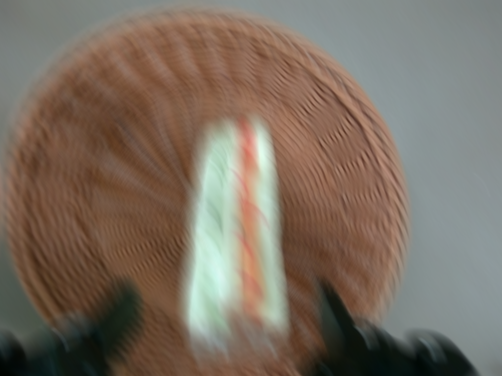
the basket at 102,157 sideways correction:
0.115 m left
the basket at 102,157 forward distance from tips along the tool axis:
0.105 m
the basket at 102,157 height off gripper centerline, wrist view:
0.066 m up
